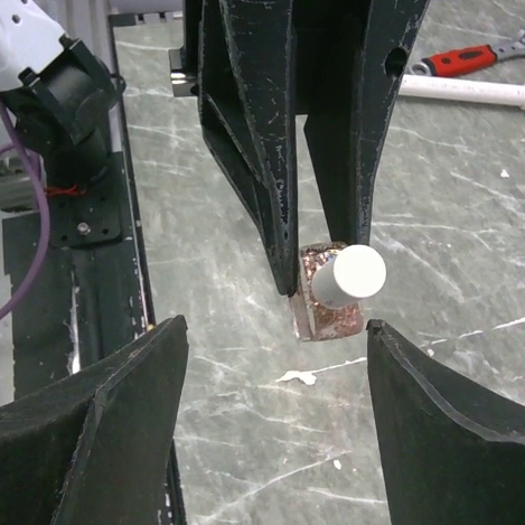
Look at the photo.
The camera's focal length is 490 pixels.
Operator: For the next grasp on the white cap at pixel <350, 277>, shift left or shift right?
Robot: Going by the photo, right.
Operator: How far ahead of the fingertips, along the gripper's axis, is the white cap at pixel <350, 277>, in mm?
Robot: Approx. 6 millimeters.
